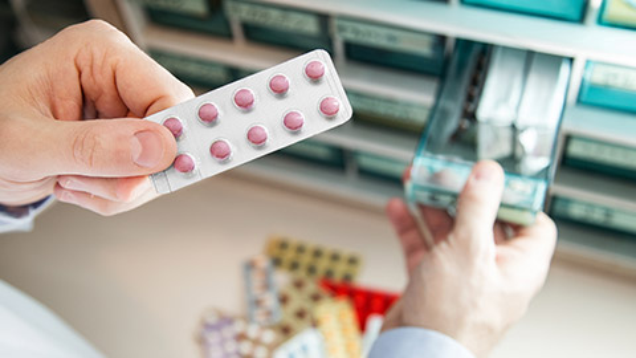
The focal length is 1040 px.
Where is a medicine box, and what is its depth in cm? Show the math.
Position in the image: (493, 127)
Edges: (448, 208), (534, 53)
Span in the image = √((534 - 448)² + (208 - 53)²) = 177 px
Actual span ≈ 12.0 cm
Depth = focal length · actual span / span in the image = 1040 · 12.0 / 177 = 70.5 cm
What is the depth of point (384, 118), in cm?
82.7
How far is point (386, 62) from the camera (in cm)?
77.6
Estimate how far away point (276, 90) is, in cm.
59.5
